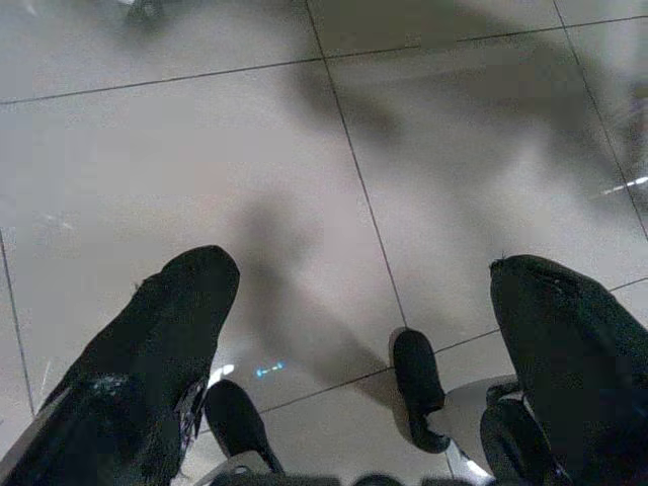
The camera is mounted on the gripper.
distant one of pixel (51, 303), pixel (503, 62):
pixel (503, 62)
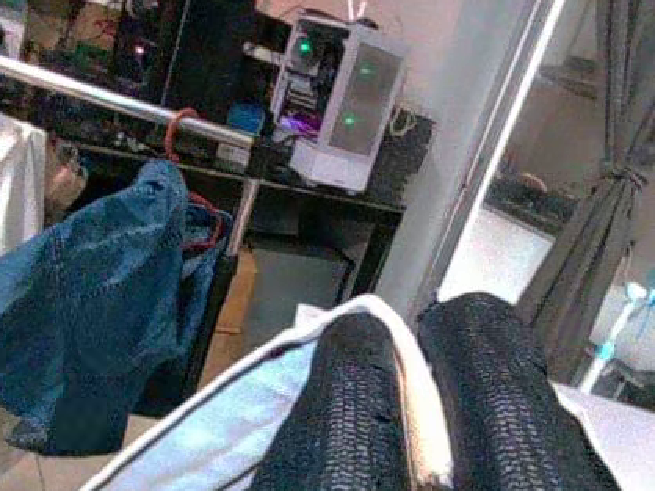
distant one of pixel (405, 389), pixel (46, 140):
pixel (46, 140)
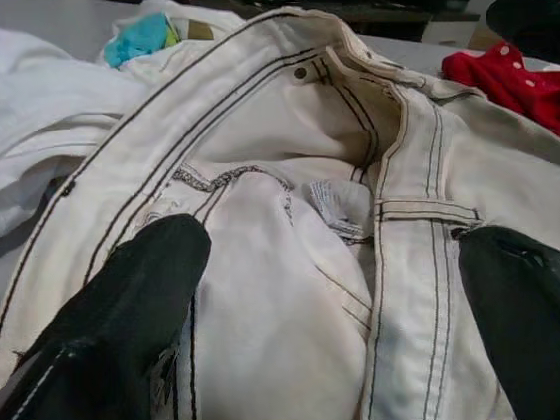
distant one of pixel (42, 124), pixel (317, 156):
pixel (317, 156)
